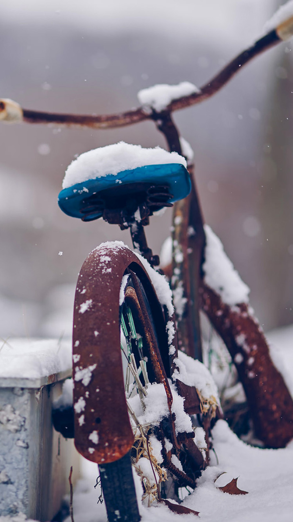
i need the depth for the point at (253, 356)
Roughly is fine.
I'd say 126 cm.
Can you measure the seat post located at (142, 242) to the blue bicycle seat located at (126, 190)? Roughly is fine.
Best guess: 13 cm.
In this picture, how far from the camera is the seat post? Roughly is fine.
It's about 96 cm away.
